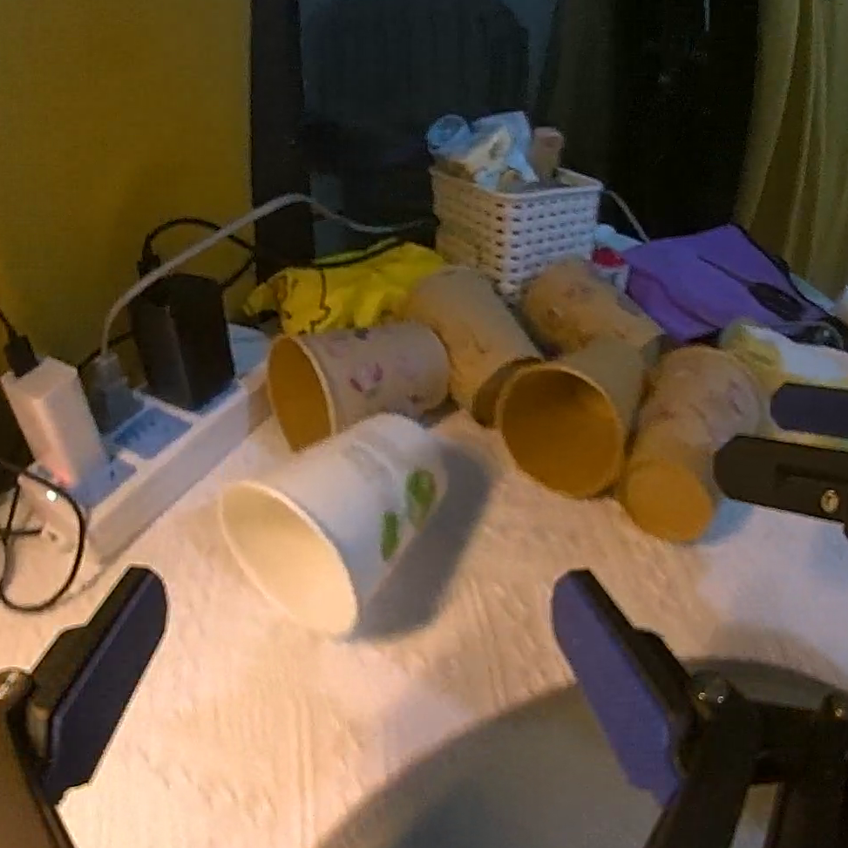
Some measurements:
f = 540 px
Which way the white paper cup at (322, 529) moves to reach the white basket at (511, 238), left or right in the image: right.
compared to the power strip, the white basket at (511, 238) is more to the right in this shot.
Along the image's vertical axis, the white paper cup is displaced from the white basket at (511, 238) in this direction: down.
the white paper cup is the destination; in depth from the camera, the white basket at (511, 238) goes closer
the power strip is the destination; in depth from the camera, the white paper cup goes farther
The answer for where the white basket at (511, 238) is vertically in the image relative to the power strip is up.
